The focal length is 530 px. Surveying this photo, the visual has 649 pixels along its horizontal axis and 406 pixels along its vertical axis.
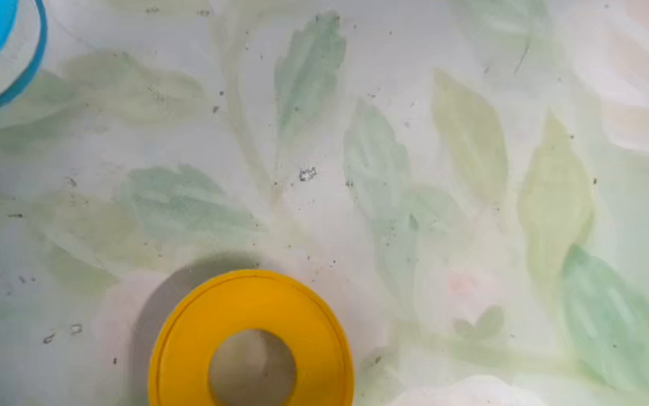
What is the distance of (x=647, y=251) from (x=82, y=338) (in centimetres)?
18.7

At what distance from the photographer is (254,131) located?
6.81 inches

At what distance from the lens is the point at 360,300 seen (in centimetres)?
17.1

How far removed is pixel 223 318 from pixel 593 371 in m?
0.122

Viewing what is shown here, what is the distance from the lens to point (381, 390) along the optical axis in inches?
6.66

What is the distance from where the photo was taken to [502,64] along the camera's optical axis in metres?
0.187

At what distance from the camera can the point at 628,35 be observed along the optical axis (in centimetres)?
19.5

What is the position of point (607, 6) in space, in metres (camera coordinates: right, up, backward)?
(0.102, 0.066, -0.196)

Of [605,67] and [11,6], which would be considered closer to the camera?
[11,6]

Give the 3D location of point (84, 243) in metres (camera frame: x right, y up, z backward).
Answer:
(-0.074, -0.012, -0.162)

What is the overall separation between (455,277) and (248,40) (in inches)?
3.95

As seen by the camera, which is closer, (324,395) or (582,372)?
(324,395)

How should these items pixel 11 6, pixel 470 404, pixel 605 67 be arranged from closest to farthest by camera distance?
pixel 11 6, pixel 470 404, pixel 605 67

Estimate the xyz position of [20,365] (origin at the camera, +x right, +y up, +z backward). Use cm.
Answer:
(-9.0, -4.5, -15.6)

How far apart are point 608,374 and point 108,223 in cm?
16.8

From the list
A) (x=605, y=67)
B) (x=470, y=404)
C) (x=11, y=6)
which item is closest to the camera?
(x=11, y=6)

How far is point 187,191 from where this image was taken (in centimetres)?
16.8

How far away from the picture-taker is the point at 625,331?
182mm

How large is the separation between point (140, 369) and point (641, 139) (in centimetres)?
18.3

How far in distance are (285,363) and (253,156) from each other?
0.062 meters

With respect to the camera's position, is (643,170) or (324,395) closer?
(324,395)

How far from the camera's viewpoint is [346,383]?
0.499ft

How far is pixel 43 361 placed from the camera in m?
0.157
